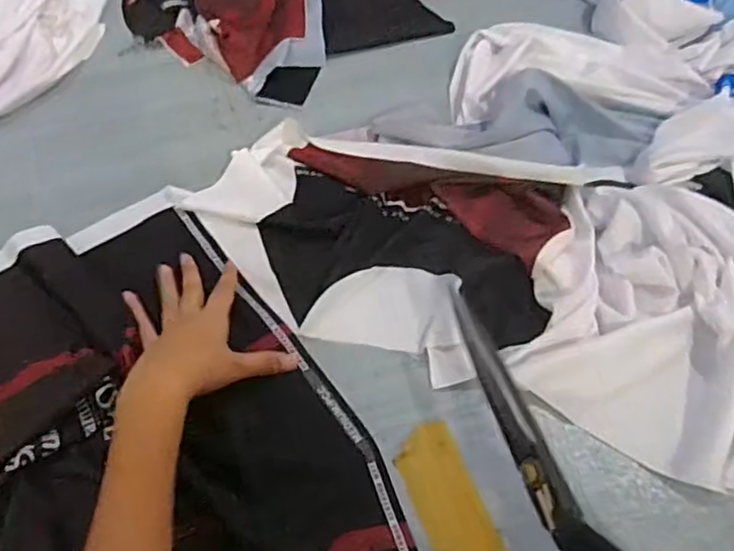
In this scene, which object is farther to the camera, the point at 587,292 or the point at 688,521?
the point at 587,292

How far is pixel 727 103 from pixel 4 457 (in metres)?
0.738

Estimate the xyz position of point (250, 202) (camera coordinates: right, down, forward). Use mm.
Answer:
(-112, -69, 598)

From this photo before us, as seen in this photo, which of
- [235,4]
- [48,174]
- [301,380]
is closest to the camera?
[301,380]

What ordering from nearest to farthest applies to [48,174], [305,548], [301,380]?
[305,548] < [301,380] < [48,174]

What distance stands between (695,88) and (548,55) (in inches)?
6.05

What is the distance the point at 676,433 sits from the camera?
51.6 centimetres

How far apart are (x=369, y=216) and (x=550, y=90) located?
0.772 feet

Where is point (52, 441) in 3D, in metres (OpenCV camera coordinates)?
(-0.226, 0.118, 0.448)

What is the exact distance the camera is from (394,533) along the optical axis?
17.67 inches

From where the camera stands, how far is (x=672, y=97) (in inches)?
27.96

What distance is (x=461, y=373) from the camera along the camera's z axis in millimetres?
511

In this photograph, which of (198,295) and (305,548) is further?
(198,295)

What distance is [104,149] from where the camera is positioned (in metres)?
0.630

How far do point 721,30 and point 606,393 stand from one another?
1.584 feet

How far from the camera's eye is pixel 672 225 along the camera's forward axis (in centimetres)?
58.4

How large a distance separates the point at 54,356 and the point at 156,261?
118mm

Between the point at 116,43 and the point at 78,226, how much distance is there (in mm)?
280

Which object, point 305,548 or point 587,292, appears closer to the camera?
point 305,548

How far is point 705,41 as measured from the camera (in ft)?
2.467

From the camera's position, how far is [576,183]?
0.616 meters

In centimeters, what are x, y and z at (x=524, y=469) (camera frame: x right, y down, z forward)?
(9.7, 12.1, 42.5)

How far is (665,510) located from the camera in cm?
47.8
